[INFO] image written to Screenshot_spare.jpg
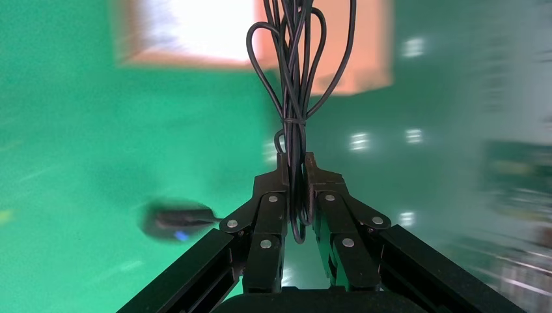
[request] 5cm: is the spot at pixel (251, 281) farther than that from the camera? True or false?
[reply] true
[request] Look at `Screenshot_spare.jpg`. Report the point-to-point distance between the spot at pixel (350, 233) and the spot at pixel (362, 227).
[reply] ~0.9cm
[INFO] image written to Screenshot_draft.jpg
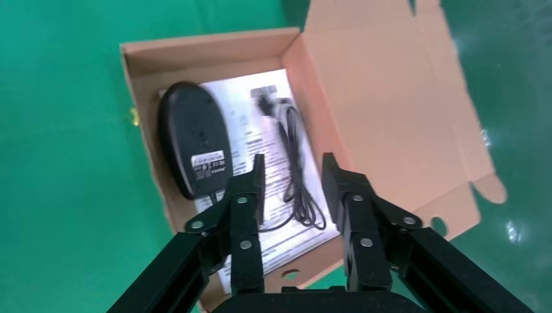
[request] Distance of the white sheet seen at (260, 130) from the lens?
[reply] ~30.9cm
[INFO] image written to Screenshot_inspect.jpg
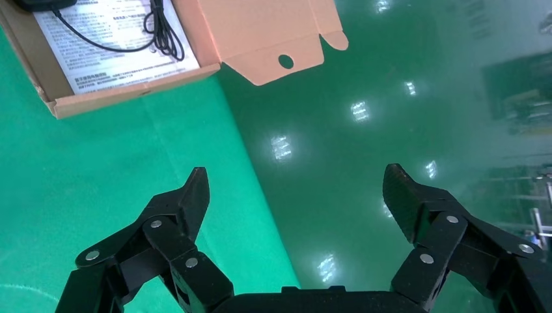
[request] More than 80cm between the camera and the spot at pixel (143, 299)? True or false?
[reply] false
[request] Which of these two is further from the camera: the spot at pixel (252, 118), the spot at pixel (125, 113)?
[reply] the spot at pixel (252, 118)
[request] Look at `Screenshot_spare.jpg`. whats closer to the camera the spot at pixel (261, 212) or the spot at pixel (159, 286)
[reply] the spot at pixel (159, 286)
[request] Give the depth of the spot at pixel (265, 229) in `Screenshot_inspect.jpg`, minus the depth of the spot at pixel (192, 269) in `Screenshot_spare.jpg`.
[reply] 33.3cm
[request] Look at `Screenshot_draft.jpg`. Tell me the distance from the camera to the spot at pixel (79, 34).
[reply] ~25.0cm
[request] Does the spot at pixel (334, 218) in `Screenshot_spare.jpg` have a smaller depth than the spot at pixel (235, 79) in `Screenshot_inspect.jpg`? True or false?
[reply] true
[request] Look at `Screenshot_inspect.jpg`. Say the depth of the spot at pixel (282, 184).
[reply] ~43.7cm
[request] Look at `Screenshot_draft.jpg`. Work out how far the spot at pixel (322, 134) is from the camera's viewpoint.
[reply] ~31.1cm
